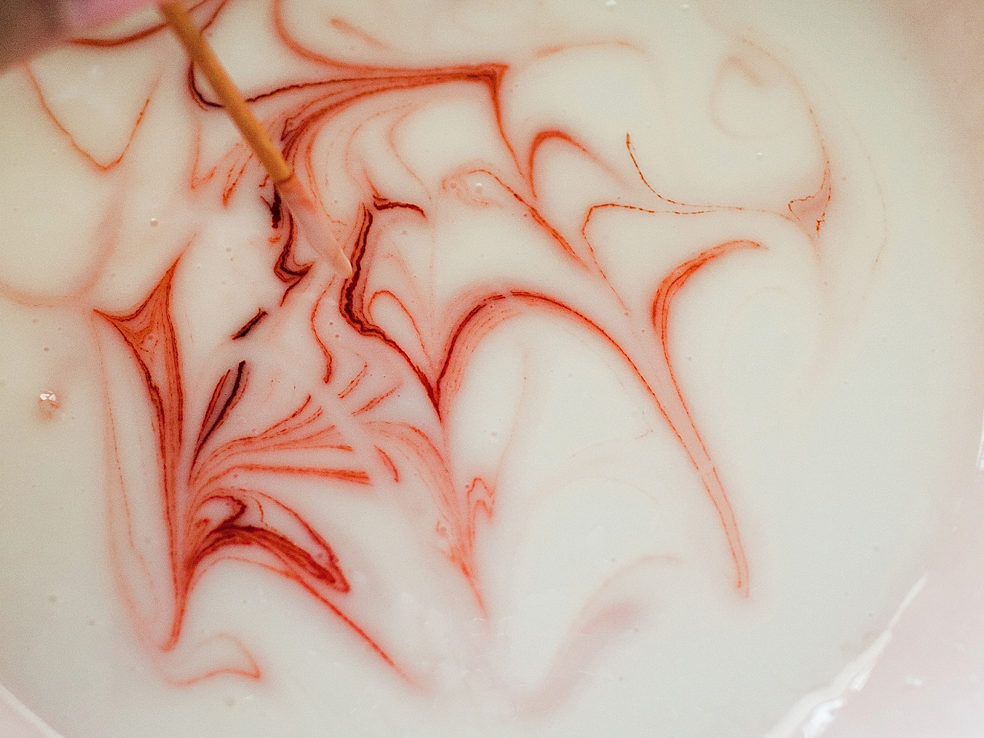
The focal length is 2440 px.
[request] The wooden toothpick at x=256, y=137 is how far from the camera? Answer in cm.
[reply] Roughly 27.0 centimeters.
